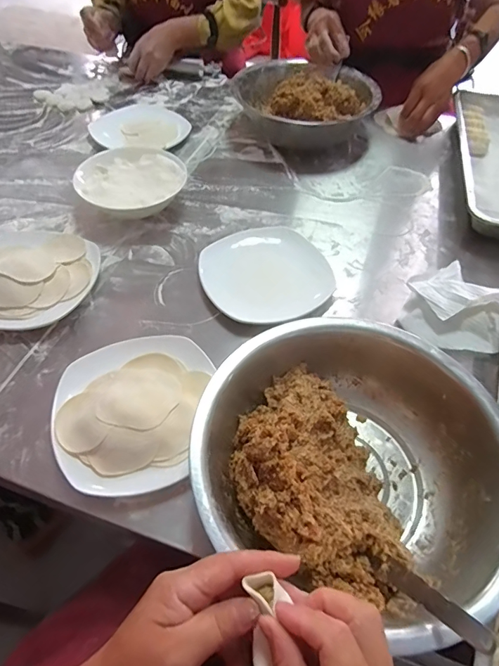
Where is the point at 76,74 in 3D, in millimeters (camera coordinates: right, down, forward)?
(-422, -630, 1006)

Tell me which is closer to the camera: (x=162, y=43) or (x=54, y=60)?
(x=162, y=43)

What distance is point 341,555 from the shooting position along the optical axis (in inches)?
13.73

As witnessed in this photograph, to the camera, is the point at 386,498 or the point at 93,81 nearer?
the point at 386,498

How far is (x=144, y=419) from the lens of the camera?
1.371 feet

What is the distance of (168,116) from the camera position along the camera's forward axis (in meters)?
0.853

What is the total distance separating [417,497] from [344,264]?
1.096ft

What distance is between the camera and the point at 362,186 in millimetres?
736

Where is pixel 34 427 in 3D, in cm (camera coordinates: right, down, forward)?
(-23.4, 10.3, 44.6)

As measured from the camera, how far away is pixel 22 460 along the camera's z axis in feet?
1.399

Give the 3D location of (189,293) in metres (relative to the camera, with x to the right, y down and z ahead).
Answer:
(-0.083, -0.054, 0.570)

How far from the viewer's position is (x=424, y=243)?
2.127 ft

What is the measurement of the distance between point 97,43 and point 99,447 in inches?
37.47

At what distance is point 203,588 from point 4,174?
0.771 m

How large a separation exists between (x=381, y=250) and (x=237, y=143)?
1.242ft

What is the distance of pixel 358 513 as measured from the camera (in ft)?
1.218

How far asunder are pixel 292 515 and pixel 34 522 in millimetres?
647

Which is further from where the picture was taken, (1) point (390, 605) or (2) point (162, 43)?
(2) point (162, 43)

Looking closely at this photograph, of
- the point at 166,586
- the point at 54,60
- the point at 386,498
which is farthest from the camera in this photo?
the point at 54,60

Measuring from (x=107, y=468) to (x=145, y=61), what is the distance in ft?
3.005

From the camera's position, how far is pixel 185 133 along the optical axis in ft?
2.670

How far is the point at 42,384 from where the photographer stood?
0.479m

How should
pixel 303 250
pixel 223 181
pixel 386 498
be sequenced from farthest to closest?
pixel 223 181 > pixel 303 250 > pixel 386 498
